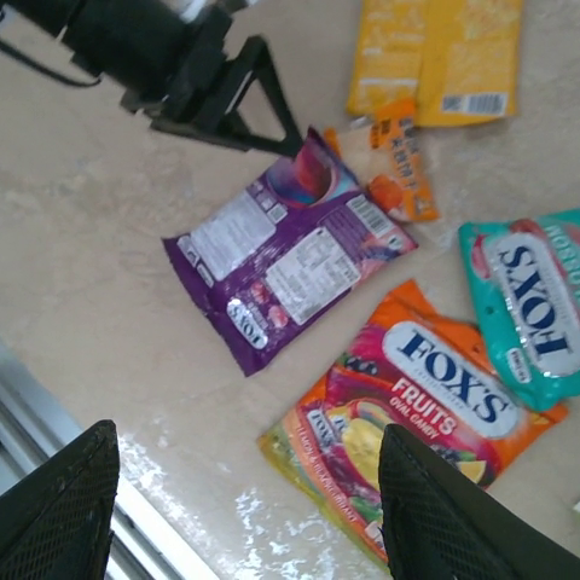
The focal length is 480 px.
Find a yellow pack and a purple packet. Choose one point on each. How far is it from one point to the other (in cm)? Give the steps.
Yellow pack: at (468, 83), depth ≈ 38.3 cm
Purple packet: at (301, 236), depth ≈ 35.8 cm
Difference in the image plane ≈ 18.8 cm
Depth difference = 38.3 - 35.8 = 2.5 cm
Total distance = √(difference in the image plane² + depth difference²) = √(18.8² + 2.5²) = 19.0 cm
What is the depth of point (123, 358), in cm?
40.2
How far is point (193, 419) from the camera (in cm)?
37.4
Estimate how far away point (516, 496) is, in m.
0.312
